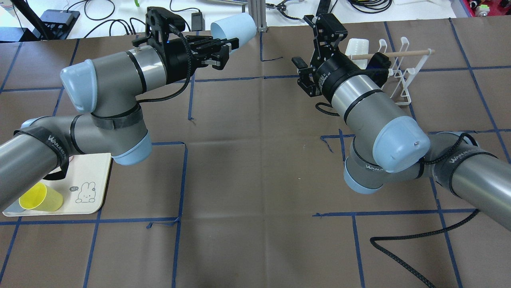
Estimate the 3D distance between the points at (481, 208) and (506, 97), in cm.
76.3
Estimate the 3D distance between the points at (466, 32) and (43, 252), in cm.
156.0
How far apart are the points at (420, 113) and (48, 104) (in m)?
1.27
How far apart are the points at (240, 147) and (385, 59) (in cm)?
50.0
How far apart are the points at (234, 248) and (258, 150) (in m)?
0.29
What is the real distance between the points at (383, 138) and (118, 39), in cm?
109.5
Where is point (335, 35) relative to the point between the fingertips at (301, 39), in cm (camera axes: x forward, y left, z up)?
-10.9, -4.0, -3.4
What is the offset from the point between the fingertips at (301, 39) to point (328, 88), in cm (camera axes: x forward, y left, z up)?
-10.5, -2.9, -12.2
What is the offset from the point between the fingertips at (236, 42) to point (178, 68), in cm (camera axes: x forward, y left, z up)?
-10.4, 9.9, -8.4
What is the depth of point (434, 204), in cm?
77.4
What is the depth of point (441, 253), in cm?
72.4
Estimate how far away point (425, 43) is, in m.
1.00
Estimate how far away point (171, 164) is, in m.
0.87
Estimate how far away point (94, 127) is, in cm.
49.0
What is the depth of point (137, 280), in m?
0.74
